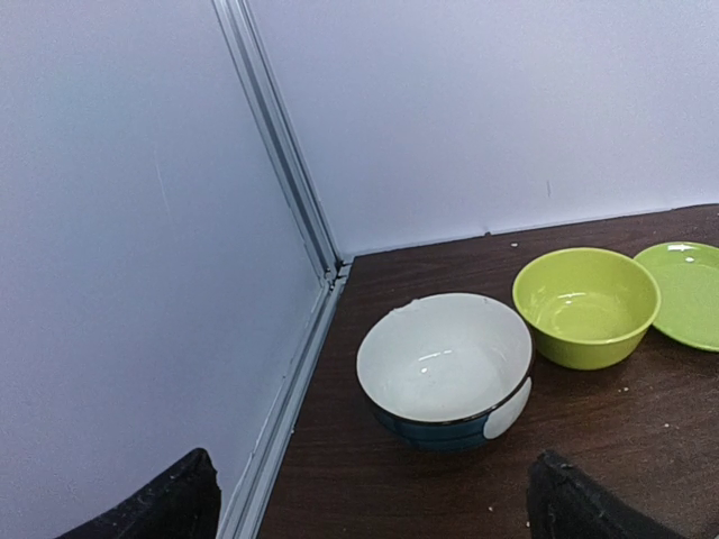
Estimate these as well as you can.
From the camera, how far is the green bowl @ (584, 304)?

Around 282 millimeters.

how far away is the surface at (362, 451) from the camera in this shot

Around 250 millimeters.

How far do you reckon the surface at (642, 422) is from the white bowl @ (444, 359)?

Around 152 millimeters.

camera to the green plate @ (685, 292) distance pls

Around 260 millimeters.

Estimate how far the green bowl @ (584, 304) lies from the surface at (234, 134) in the physical scene.

Around 381 millimeters.

Depth estimate for the white bowl @ (444, 359), please.

Around 271 millimeters.

The surface at (564, 392) is how far from the camera?

Around 239 millimeters.

camera to the surface at (326, 108) longer than camera to the surface at (642, 422)? Yes or no?

Yes.

